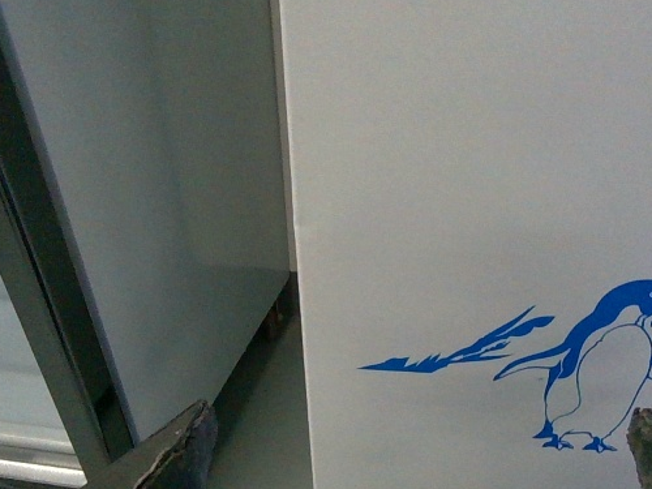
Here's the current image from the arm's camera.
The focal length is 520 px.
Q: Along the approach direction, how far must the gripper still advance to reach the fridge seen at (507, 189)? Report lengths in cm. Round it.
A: 15 cm.
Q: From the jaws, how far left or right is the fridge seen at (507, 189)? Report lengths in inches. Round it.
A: Right: 2 in.
